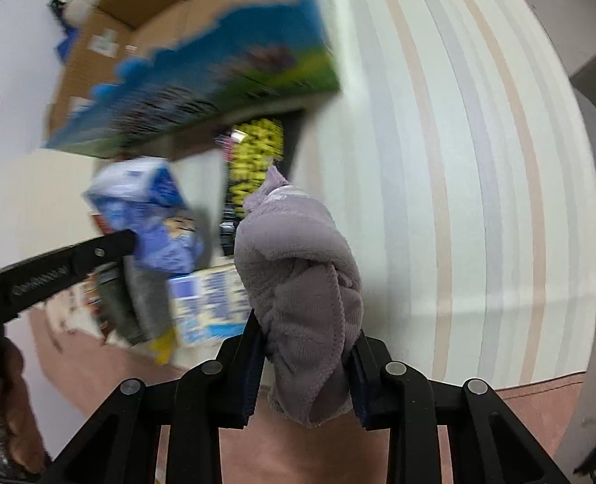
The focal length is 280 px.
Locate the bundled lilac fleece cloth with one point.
(305, 281)
